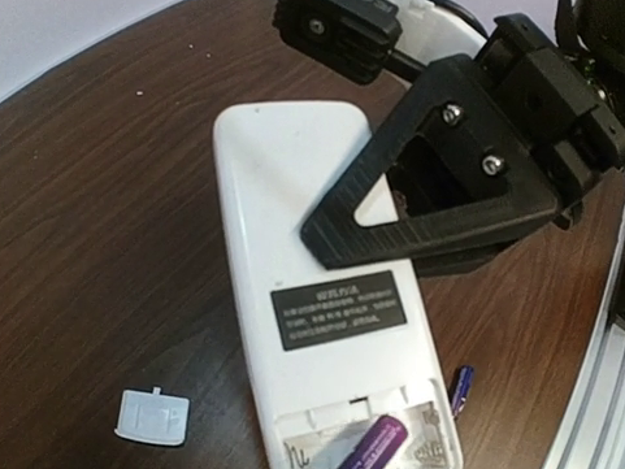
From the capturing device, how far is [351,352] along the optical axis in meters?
0.115

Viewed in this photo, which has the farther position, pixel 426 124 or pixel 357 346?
pixel 426 124

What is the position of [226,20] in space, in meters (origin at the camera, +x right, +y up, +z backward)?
(-0.128, 0.312, -0.582)

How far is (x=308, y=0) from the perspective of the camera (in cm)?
16.3

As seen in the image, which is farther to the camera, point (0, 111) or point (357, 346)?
point (0, 111)

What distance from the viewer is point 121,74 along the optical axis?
489 millimetres

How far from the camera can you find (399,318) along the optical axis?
12.2 cm

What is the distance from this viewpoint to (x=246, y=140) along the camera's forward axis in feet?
0.439

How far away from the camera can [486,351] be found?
1.054 ft

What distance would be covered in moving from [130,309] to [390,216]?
255 mm

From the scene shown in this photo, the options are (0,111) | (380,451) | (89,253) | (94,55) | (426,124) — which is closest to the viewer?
(380,451)

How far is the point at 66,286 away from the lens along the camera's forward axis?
1.058 ft

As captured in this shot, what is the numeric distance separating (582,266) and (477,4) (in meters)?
0.392

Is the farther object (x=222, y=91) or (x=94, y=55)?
(x=94, y=55)

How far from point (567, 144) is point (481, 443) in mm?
243

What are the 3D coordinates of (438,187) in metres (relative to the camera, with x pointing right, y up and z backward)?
(0.047, 0.018, -0.160)

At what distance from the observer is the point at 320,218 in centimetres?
12.4

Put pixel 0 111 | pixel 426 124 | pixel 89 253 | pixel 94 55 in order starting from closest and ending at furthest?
pixel 426 124 < pixel 89 253 < pixel 0 111 < pixel 94 55

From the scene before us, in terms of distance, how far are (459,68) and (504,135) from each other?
0.094 feet

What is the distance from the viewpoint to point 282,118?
0.139 metres

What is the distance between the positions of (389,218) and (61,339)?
0.938 feet

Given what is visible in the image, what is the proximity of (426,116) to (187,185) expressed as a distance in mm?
299

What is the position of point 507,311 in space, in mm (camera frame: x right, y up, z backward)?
(166, -64, -345)
